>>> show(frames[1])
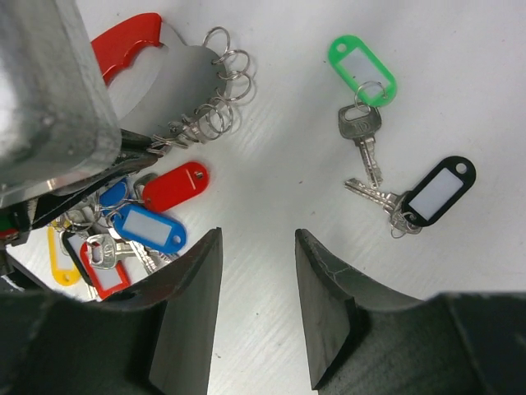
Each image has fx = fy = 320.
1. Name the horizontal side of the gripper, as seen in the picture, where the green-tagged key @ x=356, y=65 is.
Right.
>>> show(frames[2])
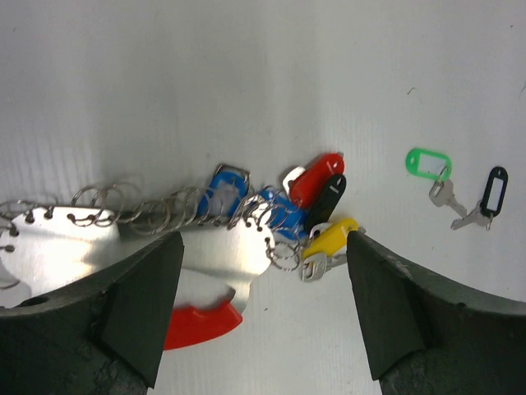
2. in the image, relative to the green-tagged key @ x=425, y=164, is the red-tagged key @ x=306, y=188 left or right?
Left.
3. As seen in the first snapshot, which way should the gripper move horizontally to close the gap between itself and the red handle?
Left.
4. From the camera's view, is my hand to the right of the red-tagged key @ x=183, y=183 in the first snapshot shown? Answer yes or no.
Yes.
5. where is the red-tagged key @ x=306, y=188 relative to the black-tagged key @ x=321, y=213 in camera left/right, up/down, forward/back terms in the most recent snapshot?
Left by 1.1 cm, then up by 1.7 cm, then back by 0.5 cm.
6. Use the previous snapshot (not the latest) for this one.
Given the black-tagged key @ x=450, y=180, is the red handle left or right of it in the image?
Left.
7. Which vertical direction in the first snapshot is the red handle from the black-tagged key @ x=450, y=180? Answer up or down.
Up.
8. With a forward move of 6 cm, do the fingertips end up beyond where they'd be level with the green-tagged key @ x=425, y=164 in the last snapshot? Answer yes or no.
No.
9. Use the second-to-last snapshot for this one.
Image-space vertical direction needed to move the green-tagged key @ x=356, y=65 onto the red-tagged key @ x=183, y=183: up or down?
Down.
